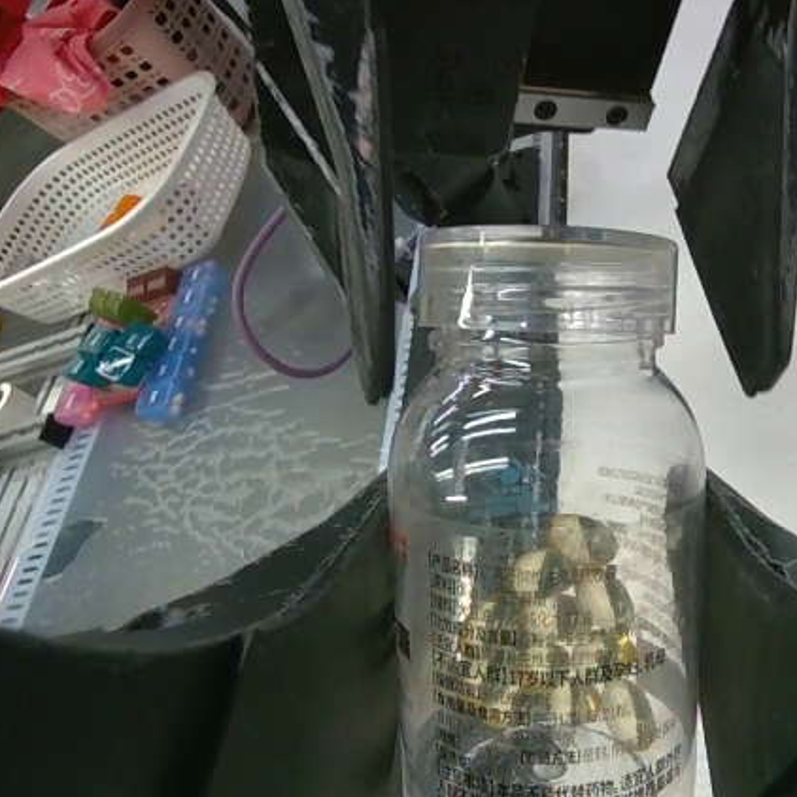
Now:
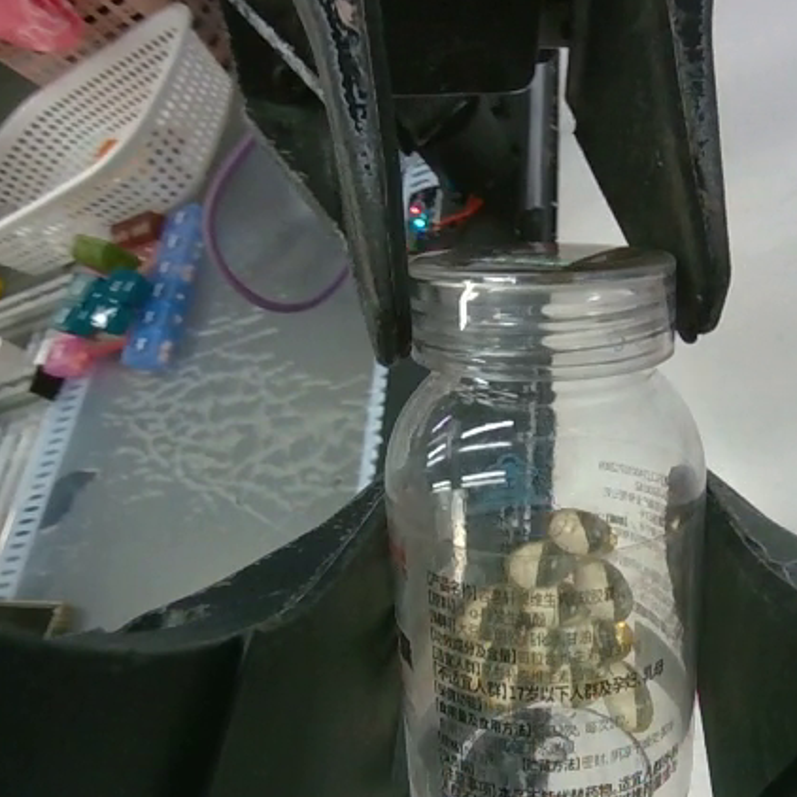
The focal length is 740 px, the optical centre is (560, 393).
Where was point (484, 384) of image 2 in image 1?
moved
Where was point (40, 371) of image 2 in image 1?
[50, 419]
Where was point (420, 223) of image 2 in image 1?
hidden
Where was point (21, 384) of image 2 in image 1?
[31, 431]
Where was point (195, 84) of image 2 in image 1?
[216, 146]
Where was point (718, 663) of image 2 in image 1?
on the gripper
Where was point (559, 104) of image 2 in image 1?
[568, 179]
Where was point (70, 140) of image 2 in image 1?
[89, 194]
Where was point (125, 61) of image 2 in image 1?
[148, 122]
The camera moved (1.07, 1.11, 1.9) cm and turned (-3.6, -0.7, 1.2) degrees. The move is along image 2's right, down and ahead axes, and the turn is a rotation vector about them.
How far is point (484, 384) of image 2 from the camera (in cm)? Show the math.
Match in image 1: it moved, so can't triangulate
Depth ~ 10.0 cm
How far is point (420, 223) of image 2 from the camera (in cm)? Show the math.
Match in image 1: hidden, so can't triangulate
Depth ~ 56.9 cm
